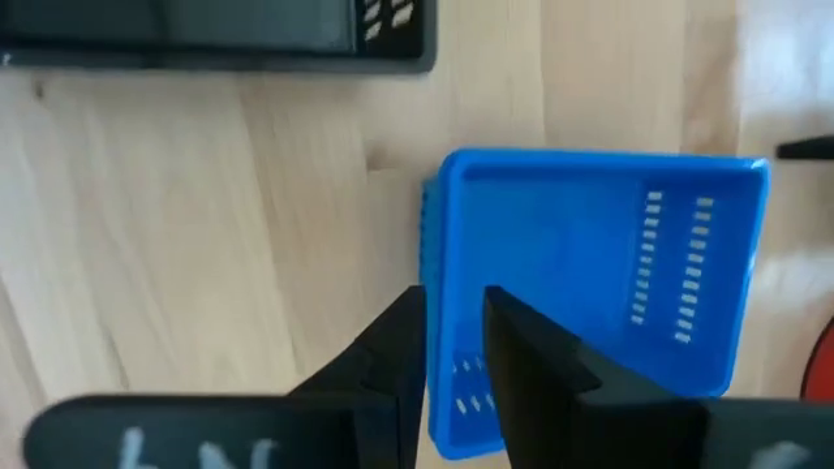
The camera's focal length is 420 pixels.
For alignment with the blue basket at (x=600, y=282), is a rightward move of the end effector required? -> yes
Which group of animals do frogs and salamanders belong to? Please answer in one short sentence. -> Frogs and salamanders are amphibians.
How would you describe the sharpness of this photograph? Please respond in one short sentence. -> The photograph is somewhat blurry, with soft edges and little fine detail.
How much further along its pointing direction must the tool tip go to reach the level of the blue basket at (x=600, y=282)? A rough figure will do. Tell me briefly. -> Approx. 126 millimeters.
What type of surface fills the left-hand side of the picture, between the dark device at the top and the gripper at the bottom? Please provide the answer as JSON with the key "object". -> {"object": "light wooden surface"}
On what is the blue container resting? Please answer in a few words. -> On a light wooden surface.
